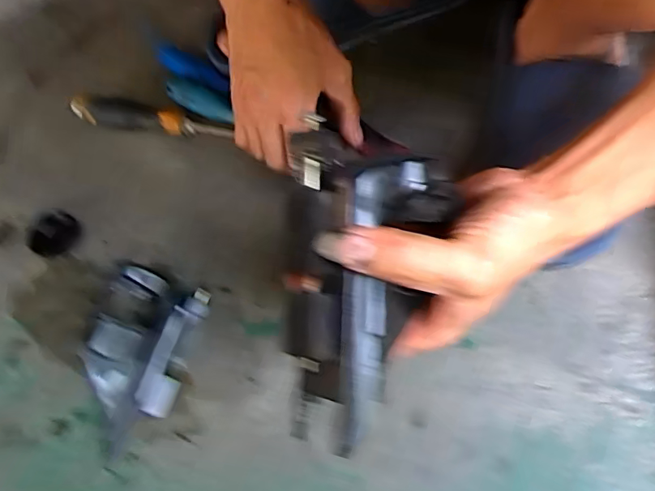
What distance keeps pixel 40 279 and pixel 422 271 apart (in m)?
0.41

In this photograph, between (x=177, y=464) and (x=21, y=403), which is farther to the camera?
(x=21, y=403)

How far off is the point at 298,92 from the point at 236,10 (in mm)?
74

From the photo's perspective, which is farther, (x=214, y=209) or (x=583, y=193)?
(x=214, y=209)

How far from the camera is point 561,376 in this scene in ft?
1.20

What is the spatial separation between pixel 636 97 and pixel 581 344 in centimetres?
19.9

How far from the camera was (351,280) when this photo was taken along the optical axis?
0.752ft

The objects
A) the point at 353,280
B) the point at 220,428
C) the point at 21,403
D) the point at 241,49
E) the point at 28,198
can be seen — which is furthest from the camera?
the point at 28,198

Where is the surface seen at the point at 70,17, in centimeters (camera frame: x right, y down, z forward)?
(-28.4, -25.4, 54.6)

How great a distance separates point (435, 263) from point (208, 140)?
337mm

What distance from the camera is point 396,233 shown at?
8.43 inches

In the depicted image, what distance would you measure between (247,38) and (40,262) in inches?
11.57

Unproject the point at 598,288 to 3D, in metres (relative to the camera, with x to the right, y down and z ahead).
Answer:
(0.220, 0.035, 0.383)

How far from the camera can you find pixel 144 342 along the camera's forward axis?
14.04 inches

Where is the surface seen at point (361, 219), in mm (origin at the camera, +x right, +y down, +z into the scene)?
(17, -13, 229)

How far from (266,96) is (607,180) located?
0.22 m

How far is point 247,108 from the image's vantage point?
359 millimetres

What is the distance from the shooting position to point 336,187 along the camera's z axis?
234mm

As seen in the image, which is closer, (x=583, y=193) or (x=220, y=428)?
(x=583, y=193)

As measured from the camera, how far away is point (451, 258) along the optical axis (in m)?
0.21

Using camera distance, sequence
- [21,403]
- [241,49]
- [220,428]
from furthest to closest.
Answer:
[21,403], [220,428], [241,49]

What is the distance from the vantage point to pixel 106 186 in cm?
48.8

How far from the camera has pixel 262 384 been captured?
0.39 meters
